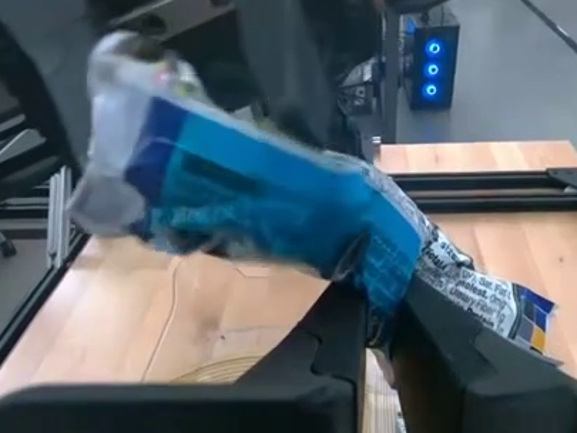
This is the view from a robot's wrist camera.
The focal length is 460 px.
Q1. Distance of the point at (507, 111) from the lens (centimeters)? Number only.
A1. 258.8

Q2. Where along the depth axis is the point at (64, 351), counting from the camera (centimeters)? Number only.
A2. 55.0

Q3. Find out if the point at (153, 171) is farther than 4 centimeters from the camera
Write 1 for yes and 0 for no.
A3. 1

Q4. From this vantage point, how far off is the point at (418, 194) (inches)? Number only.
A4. 26.1

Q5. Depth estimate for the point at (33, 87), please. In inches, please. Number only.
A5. 4.9

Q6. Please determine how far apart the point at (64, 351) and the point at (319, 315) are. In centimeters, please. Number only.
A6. 55.6

